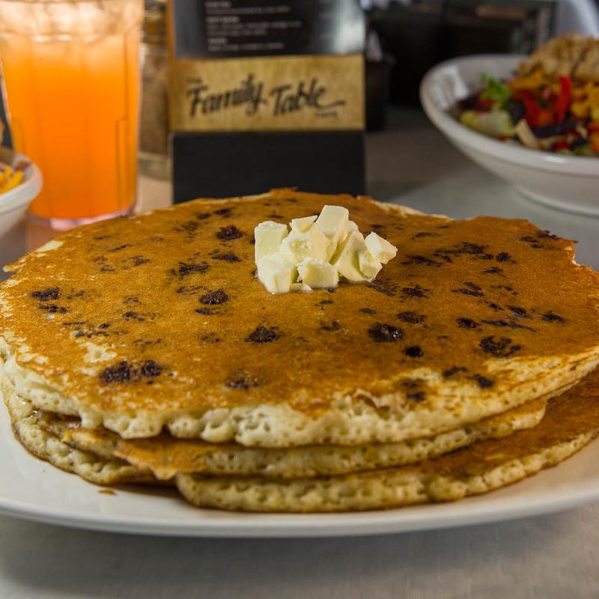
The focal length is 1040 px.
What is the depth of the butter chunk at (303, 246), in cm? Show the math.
Opposite edges: (281, 244), (329, 244)
Physical span ≈ 2.1 cm
Span in the image = 329 - 281 = 48 px
Distance = focal length × physical span / span in the image = 1040 × 2.1 / 48 = 45.5 cm
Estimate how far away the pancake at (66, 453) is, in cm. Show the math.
Opposite edges: (0, 381), (155, 481)
Physical span ≈ 7.2 cm
Span in the image = √((155 - 0)² + (481 - 381)²) = 184 px
Distance = focal length × physical span / span in the image = 1040 × 7.2 / 184 = 40.7 cm
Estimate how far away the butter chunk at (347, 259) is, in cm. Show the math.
Opposite edges: (354, 230), (355, 282)
Physical span ≈ 2.3 cm
Span in the image = √((355 - 354)² + (282 - 230)²) = 52 px
Distance = focal length × physical span / span in the image = 1040 × 2.3 / 52 = 46.0 cm
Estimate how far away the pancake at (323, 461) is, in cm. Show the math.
Opposite edges: (48, 432), (540, 422)
Physical span ≈ 18.3 cm
Span in the image = √((540 - 48)² + (432 - 422)²) = 492 px
Distance = focal length × physical span / span in the image = 1040 × 18.3 / 492 = 38.7 cm
